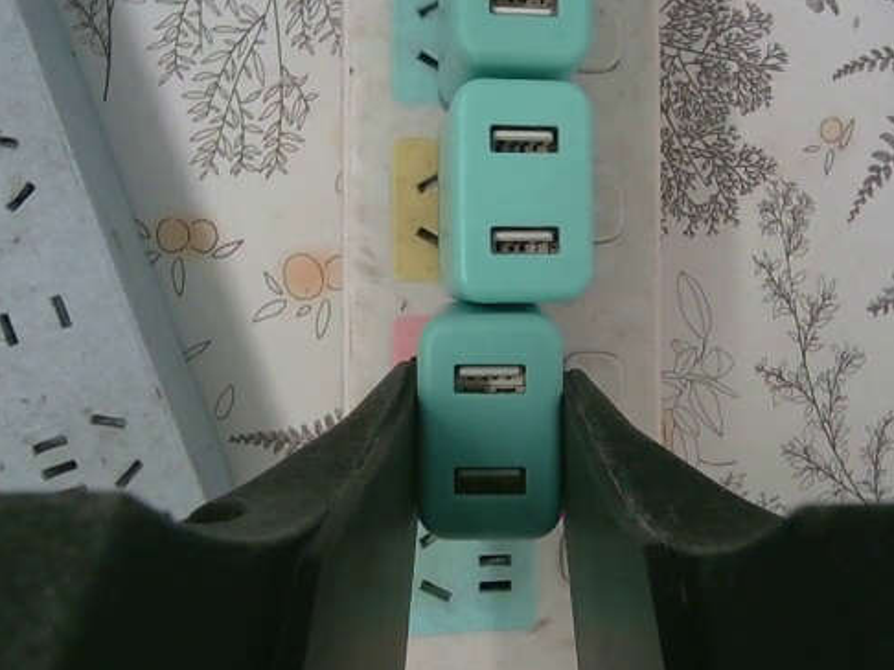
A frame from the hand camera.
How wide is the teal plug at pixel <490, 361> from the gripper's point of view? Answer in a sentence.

For the teal plug at pixel <490, 361>, the width is 0.024 m.

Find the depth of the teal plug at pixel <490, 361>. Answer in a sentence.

The range from the camera to the teal plug at pixel <490, 361> is 0.125 m.

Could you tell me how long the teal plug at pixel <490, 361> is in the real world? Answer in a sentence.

A ruler laid along the teal plug at pixel <490, 361> would read about 0.040 m.

